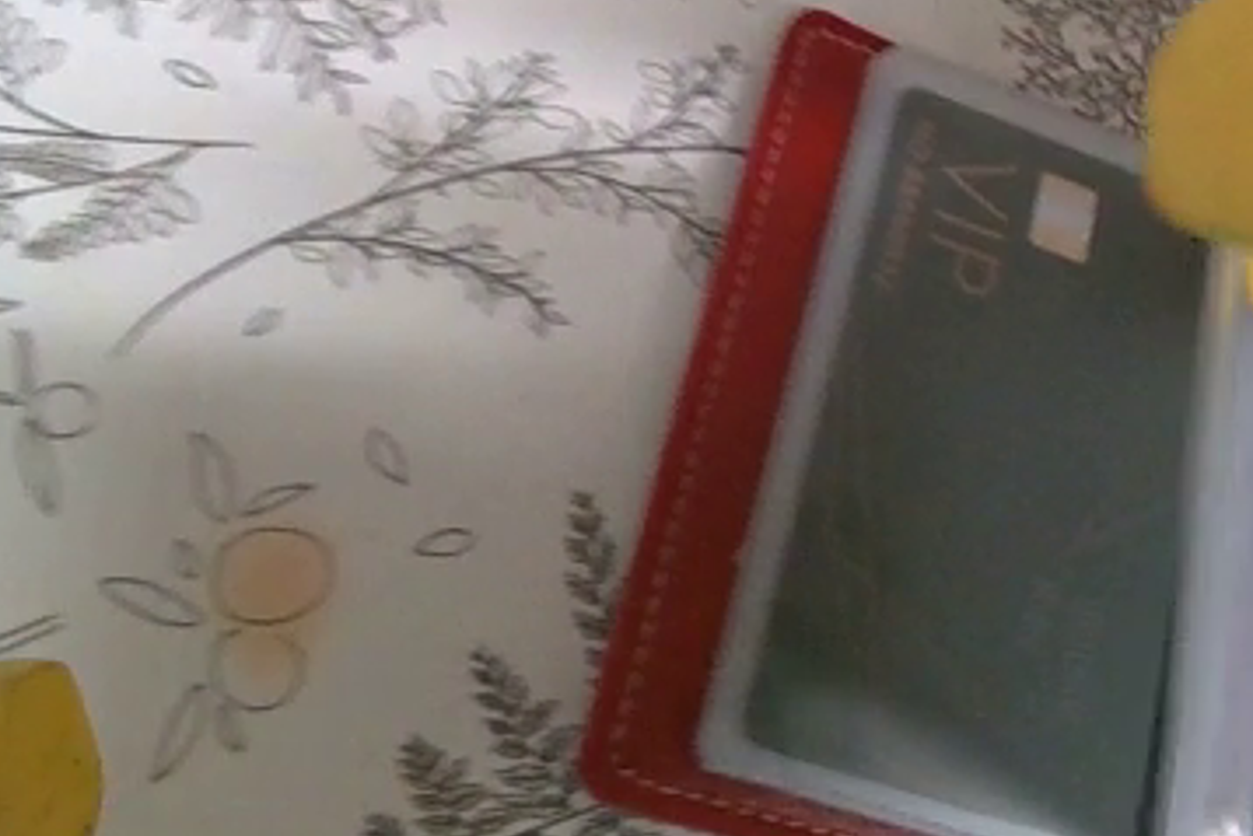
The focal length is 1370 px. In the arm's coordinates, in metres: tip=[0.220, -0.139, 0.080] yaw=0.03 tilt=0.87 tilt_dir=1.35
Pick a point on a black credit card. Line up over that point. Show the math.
Black credit card: at (964, 648)
Going straight down, the gripper lands at: (603, 732)
Offset right in the image ≈ 0.045 m
Offset up in the image ≈ 0.010 m
Image right, in the arm's axes = (cos(yaw), sin(yaw)) = (cos(0.03), sin(0.03)) = (1.000, 0.030)
Image up, in the arm's axes = (-sin(yaw), cos(yaw)) = (-0.030, 1.000)
Move = offset right × image right + offset up × image up = 0.045 × (1.000, 0.030) + 0.010 × (-0.030, 1.000) = (0.045, 0.011) m
Goal = tip + move = (0.220, -0.139) + (0.045, 0.011) = (0.265, -0.128) m
Length of the move = √(0.045² + 0.011²) = 0.046 m
Already lined up (within 0.02 m)? 0.046 ≥ 0.02, so no
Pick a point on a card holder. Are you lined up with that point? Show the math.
Card holder: at (645, 729)
Going straight down, the gripper lands at: (603, 732)
Offset right in the image ≈ 0.005 m
Offset up in the image ≈ 0.001 m
Image right, in the arm's axes = (cos(yaw), sin(yaw)) = (cos(0.03), sin(0.03)) = (1.000, 0.030)
Image up, in the arm's axes = (-sin(yaw), cos(yaw)) = (-0.030, 1.000)
Move = offset right × image right + offset up × image up = 0.005 × (1.000, 0.030) + 0.001 × (-0.030, 1.000) = (0.005, 0.001) m
Goal = tip + move = (0.220, -0.139) + (0.005, 0.001) = (0.225, -0.138) m
Length of the move = √(0.005² + 0.001²) = 0.005 m
Lined up (within 0.02 m)? 0.005 < 0.02, so yes
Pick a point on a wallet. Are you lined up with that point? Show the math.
Wallet: at (1051, 599)
Going straight down, the gripper lands at: (603, 732)
Offset right in the image ≈ 0.057 m
Offset up in the image ≈ 0.015 m
Image right, in the arm's axes = (cos(yaw), sin(yaw)) = (cos(0.03), sin(0.03)) = (1.000, 0.030)
Image up, in the arm's axes = (-sin(yaw), cos(yaw)) = (-0.030, 1.000)
Move = offset right × image right + offset up × image up = 0.057 × (1.000, 0.030) + 0.015 × (-0.030, 1.000) = (0.057, 0.017) m
Goal = tip + move = (0.220, -0.139) + (0.057, 0.017) = (0.277, -0.122) m
Length of the move = √(0.057² + 0.017²) = 0.059 m
Lined up (within 0.02 m)? 0.059 ≥ 0.02, so no
